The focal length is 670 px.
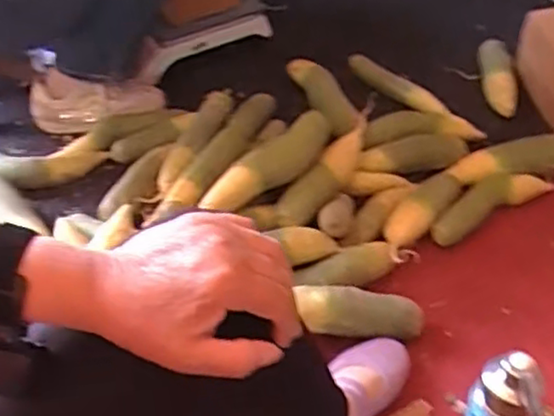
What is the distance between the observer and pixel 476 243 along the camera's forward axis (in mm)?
1004

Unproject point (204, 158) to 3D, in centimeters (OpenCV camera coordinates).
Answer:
(-11.2, -7.6, 103.7)

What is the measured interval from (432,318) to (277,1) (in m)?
0.883

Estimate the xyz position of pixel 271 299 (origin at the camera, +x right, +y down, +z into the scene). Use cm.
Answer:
(-0.3, 5.4, 39.6)

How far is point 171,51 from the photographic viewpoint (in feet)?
4.111

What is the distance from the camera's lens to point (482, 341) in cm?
91.8

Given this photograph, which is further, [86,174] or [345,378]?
[86,174]

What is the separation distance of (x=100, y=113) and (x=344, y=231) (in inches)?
21.11

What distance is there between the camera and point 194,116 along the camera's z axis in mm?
1152

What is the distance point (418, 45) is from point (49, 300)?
122.7 cm

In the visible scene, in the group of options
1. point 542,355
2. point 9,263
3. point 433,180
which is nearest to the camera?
point 9,263

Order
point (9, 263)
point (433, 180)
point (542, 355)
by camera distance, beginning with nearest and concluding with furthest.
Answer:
point (9, 263) < point (542, 355) < point (433, 180)

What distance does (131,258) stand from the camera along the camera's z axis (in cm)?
39.2

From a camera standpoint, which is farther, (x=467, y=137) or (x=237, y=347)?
(x=467, y=137)

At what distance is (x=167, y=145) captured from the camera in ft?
3.679

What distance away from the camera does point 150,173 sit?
1.068 m

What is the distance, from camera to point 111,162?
115.7 cm

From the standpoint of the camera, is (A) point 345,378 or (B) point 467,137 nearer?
(A) point 345,378

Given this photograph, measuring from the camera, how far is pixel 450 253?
3.252 feet

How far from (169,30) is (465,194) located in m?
0.638

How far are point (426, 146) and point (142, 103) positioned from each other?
0.520 metres

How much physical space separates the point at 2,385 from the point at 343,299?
545 mm

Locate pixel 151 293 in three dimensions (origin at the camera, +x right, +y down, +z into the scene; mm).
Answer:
(-69, 47, 372)
